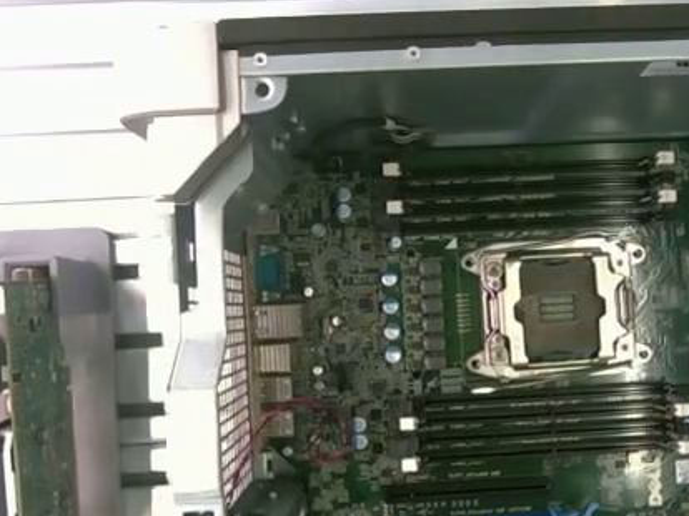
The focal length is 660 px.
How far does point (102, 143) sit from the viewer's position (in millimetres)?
399

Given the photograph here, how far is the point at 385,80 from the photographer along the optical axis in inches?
9.16

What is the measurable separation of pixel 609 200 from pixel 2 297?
30.7 centimetres

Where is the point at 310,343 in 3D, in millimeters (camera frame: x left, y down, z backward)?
(18, 47, -362)

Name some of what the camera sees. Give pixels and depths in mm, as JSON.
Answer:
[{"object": "ram", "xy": [42, 425], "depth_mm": 329}, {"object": "flat green motherboard", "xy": [348, 323], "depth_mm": 361}]

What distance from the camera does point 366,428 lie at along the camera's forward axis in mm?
355

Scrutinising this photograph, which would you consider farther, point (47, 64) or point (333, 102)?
point (47, 64)

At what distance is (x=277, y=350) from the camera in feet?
1.100

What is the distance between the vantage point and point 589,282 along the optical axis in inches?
13.77

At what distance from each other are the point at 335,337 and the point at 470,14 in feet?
0.643

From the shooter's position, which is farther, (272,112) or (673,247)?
(673,247)

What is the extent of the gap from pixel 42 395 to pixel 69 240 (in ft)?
0.314

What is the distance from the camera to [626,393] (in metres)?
0.344

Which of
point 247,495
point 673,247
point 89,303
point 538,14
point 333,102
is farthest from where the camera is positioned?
point 89,303

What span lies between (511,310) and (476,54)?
0.554ft

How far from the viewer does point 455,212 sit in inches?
14.12

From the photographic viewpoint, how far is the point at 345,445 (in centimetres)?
35.6

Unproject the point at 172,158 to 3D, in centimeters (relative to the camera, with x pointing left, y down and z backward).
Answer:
(5.6, -3.2, -22.3)
